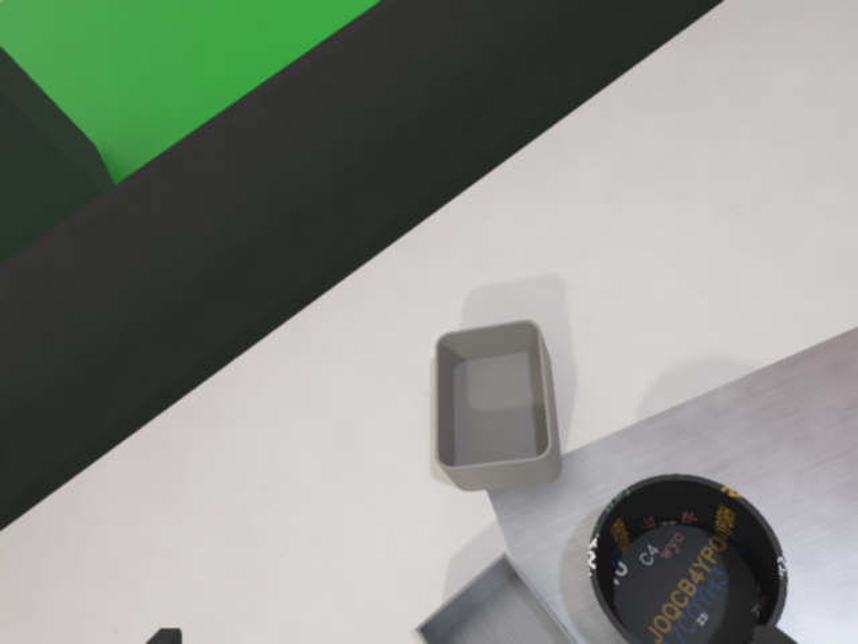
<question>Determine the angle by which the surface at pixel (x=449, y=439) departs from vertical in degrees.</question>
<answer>2 deg</answer>
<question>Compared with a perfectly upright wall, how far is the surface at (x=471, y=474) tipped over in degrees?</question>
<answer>1 deg</answer>
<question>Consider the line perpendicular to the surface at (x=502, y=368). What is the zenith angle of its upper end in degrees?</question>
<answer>0 deg</answer>
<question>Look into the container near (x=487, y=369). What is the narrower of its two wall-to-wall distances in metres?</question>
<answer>0.078 meters</answer>
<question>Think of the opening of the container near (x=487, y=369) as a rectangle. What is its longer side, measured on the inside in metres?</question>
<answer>0.108 meters</answer>
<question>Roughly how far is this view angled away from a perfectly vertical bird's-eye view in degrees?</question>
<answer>37 deg</answer>
